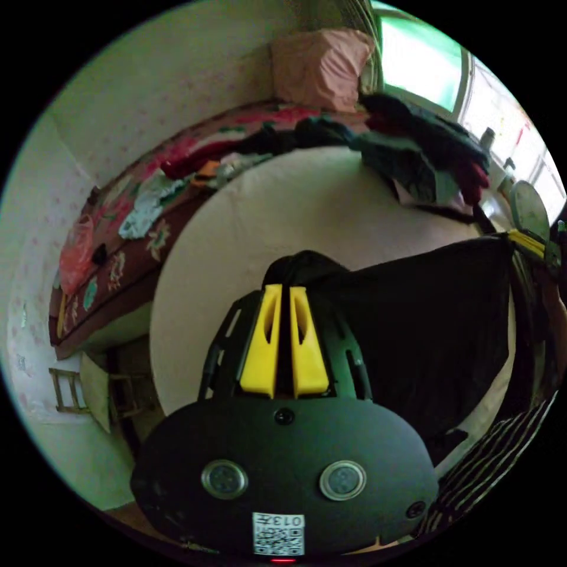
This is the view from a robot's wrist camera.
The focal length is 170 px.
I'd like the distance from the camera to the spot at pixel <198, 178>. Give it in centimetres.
47.1
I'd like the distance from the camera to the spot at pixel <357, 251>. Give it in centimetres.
29.3
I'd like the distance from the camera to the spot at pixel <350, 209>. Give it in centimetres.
32.7
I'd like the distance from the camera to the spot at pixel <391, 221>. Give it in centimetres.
30.8
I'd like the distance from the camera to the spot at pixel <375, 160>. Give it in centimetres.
31.0
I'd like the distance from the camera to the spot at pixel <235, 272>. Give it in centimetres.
30.6
